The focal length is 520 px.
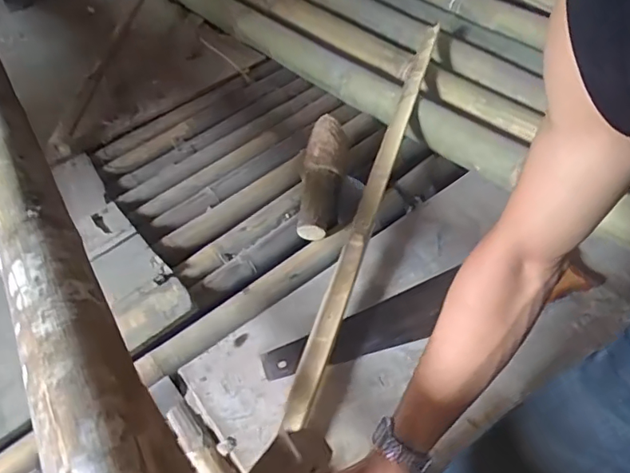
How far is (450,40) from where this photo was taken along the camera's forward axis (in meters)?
1.153

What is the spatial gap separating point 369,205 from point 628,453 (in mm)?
555

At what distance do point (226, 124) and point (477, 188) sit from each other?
1.947ft

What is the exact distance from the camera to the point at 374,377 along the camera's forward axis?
0.757 m

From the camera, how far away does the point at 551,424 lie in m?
0.476

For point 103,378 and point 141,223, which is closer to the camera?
point 103,378

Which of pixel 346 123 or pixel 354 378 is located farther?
pixel 346 123

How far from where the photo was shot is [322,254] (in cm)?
92.4

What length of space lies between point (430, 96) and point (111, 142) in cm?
73.0

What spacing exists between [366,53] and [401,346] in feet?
2.232

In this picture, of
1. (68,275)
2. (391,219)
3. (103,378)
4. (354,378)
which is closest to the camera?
(103,378)

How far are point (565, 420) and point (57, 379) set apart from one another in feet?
1.440

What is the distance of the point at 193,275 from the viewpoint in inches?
35.87

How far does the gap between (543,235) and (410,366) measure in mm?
408

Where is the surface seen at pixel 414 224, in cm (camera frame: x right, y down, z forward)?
(18.2, -2.1, 94.0)

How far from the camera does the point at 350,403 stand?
73.4 centimetres

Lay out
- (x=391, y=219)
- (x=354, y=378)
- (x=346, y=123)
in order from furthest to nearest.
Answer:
(x=346, y=123), (x=391, y=219), (x=354, y=378)

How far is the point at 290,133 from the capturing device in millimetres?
1146

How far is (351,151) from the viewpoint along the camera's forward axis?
1.075m

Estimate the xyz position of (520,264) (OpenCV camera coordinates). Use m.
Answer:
(0.186, 0.026, 0.464)

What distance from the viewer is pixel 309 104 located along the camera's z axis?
4.048 feet

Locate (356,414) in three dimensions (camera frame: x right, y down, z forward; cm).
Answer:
(5.9, 24.8, 72.5)

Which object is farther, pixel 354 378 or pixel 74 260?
pixel 354 378
